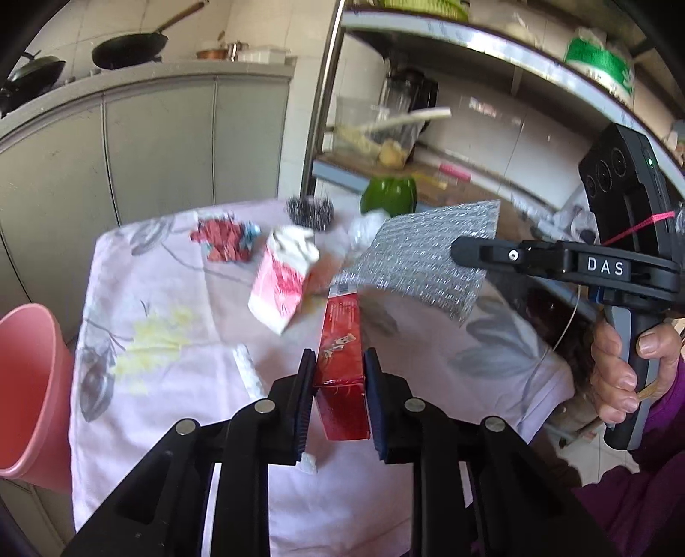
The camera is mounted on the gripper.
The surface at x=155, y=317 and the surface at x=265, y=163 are 102.6 centimetres apart.
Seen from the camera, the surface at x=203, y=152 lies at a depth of 74.4 centimetres.
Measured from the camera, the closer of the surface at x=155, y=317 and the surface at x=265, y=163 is the surface at x=155, y=317.
